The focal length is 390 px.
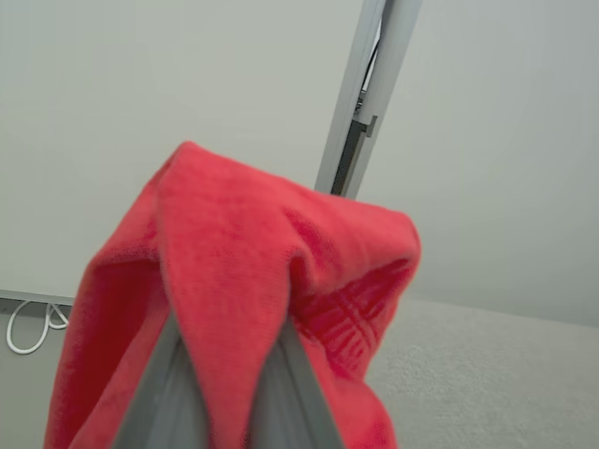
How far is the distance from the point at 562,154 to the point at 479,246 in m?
0.196

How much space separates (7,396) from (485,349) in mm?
696

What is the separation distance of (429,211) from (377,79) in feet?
0.823

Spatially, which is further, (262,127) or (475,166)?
(475,166)

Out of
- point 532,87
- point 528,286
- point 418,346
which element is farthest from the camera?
point 528,286

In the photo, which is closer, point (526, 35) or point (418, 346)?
point (418, 346)

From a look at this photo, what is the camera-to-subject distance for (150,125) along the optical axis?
22.19 inches

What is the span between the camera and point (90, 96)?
20.76 inches

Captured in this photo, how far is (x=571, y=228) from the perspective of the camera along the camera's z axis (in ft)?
2.514

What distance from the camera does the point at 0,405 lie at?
54.4 cm

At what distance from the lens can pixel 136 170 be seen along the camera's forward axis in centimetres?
59.2

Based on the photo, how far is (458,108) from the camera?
0.630 m

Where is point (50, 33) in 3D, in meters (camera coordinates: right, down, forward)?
(-0.343, -0.267, 0.479)

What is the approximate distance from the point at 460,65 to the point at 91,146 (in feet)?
1.864

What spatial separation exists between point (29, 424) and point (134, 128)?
1.626 ft

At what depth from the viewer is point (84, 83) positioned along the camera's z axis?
51.8cm

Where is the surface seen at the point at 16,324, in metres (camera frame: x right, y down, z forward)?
(-0.562, 0.203, 0.683)

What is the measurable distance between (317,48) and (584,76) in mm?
402

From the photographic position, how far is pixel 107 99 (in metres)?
0.534

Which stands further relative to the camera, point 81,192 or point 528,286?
point 528,286

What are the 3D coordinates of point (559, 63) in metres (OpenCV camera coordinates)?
(0.375, -0.235, 0.614)

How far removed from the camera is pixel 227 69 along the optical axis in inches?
21.58

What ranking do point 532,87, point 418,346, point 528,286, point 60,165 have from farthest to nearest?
point 528,286
point 532,87
point 60,165
point 418,346
